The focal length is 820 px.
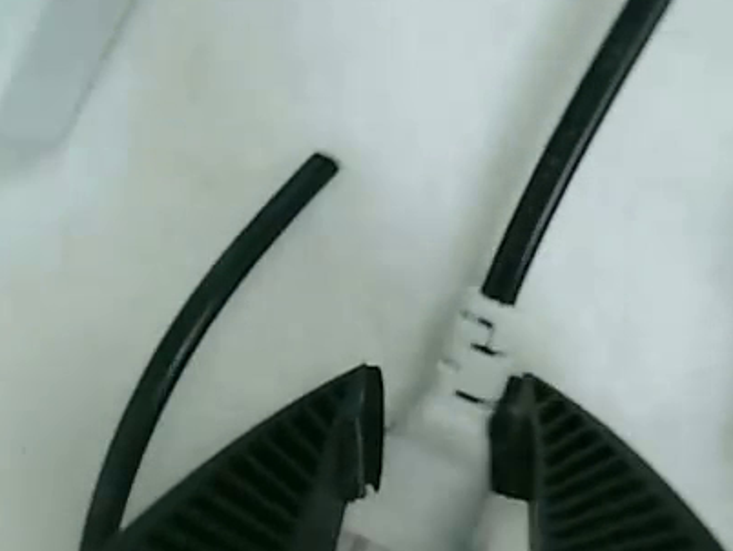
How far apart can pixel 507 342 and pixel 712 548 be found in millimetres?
39

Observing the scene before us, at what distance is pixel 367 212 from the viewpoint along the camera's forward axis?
129 millimetres

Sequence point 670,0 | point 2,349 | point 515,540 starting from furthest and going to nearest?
point 2,349, point 515,540, point 670,0

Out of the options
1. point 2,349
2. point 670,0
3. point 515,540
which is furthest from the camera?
point 2,349

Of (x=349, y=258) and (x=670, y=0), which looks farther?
(x=349, y=258)

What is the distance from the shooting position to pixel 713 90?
11.2cm

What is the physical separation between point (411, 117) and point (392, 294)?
0.090 ft

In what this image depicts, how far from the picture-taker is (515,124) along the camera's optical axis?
0.397ft

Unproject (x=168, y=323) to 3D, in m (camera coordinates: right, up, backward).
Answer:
(-0.033, -0.008, -0.141)

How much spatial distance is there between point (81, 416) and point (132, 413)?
12mm

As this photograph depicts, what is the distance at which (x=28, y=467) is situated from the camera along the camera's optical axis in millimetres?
152

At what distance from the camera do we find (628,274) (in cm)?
11.7

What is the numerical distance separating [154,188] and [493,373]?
65mm

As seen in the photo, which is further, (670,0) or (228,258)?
(228,258)

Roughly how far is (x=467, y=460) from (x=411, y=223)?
0.037 meters

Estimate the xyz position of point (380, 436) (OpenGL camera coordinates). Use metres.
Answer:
(0.002, -0.025, -0.125)

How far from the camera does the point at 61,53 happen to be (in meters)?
0.132

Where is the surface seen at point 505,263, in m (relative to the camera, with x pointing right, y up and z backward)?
(0.019, 0.002, -0.112)

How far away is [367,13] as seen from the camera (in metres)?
0.127

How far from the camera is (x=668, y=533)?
90 millimetres

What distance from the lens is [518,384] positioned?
117 millimetres
